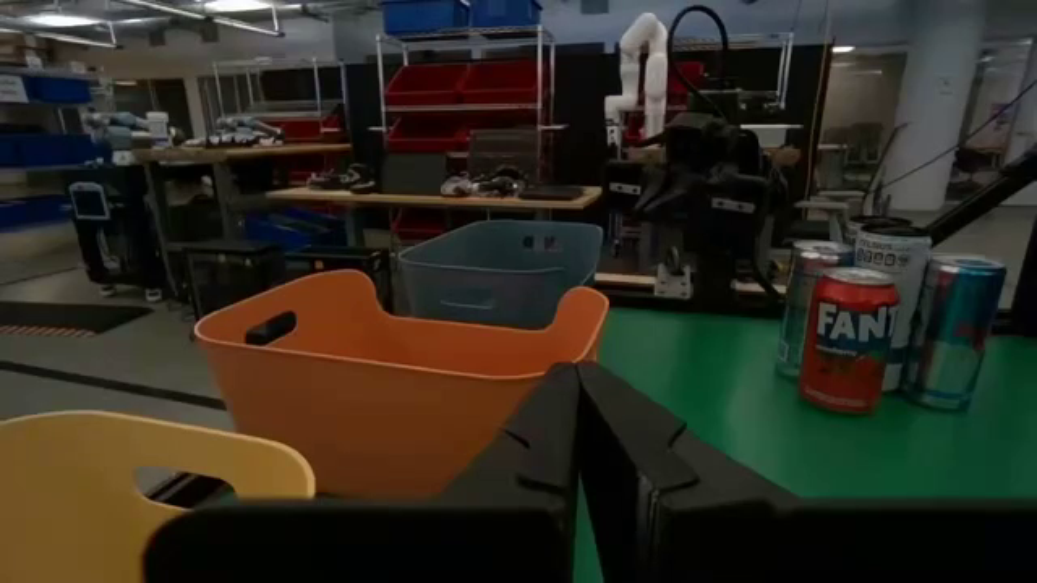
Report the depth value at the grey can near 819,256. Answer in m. Approximately 0.497 m.
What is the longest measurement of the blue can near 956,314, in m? Approximately 0.134 m.
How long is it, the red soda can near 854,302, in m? Approximately 0.127 m.
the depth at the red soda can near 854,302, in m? Approximately 0.439 m.
